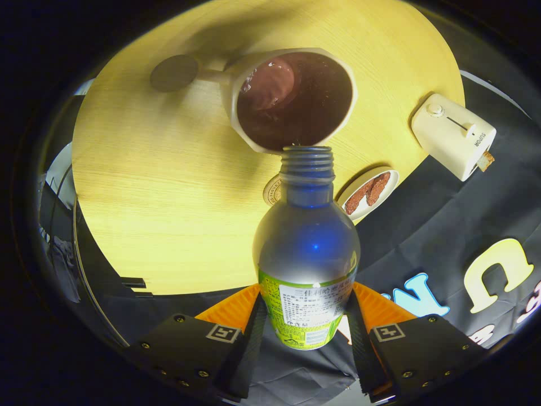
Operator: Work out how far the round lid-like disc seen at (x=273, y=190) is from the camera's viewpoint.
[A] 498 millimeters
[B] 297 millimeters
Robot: B
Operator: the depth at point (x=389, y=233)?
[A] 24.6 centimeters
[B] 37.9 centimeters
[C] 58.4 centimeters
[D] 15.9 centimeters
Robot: C
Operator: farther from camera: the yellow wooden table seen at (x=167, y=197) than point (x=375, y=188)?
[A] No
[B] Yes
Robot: A
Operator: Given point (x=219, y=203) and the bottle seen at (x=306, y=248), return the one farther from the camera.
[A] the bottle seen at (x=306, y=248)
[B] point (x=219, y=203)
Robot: B
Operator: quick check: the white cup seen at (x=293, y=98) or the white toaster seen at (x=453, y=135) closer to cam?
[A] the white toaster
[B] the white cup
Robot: B
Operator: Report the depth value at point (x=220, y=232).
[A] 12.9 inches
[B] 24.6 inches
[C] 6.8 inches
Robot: A
